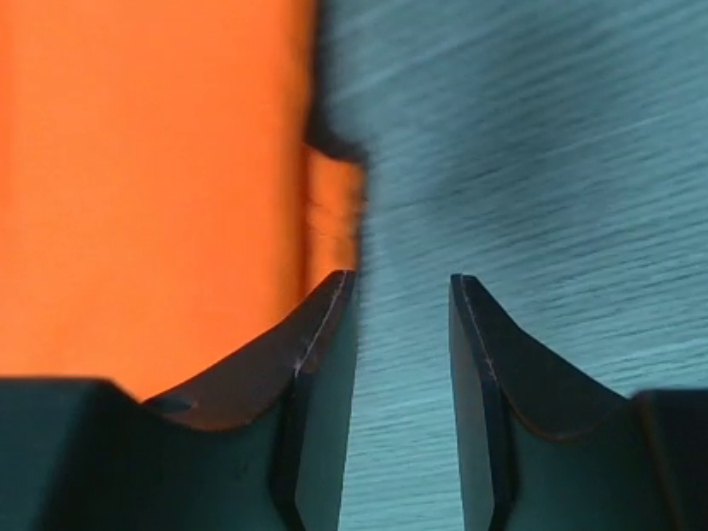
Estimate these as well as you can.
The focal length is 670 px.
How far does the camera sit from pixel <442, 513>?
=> 201 millimetres.
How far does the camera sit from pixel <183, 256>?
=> 208 millimetres.
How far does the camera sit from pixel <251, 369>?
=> 93 millimetres.
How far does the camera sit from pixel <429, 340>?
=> 181 millimetres.
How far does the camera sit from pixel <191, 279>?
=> 210 millimetres.
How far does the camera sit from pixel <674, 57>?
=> 130 millimetres.
